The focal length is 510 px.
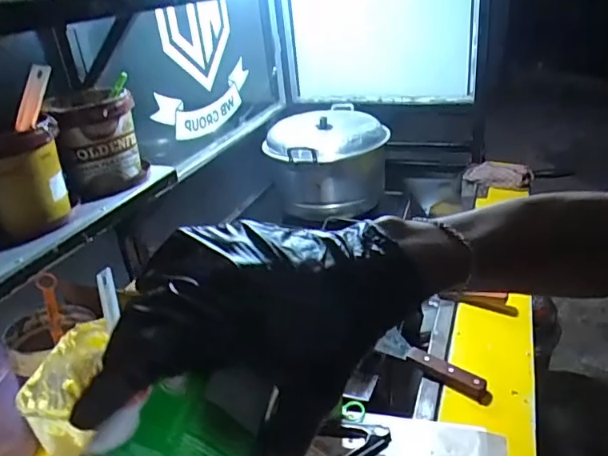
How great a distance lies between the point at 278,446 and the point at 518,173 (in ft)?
4.016

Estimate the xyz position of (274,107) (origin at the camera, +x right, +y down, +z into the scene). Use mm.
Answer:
(-98, -409, 1738)

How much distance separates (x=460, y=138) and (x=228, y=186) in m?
0.756

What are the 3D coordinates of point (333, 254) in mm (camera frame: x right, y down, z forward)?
(15, 14, 265)

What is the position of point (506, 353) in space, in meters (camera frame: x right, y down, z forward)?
(0.312, 0.192, 0.782)

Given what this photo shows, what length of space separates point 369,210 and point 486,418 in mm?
710

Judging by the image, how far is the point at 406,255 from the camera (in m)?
0.278

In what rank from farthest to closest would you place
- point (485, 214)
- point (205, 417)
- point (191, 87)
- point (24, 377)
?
point (191, 87)
point (24, 377)
point (485, 214)
point (205, 417)

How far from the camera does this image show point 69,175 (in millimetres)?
739

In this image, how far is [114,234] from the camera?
89.8 centimetres

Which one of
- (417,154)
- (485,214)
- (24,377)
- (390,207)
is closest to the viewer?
(485,214)

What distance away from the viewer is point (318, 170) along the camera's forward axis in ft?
4.096

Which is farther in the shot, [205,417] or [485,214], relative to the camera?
[485,214]

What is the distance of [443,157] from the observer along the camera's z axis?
5.388ft

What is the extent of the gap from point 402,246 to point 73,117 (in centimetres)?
59.5

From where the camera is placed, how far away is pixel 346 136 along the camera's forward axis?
1.285 meters

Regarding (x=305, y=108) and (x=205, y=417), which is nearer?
(x=205, y=417)

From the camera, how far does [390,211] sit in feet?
4.549

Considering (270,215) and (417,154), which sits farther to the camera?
(417,154)

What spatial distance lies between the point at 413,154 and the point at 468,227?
1.377 m

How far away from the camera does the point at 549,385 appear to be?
2.069 m

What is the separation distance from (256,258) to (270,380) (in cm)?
6.0

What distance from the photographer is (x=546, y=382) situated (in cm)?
208.0
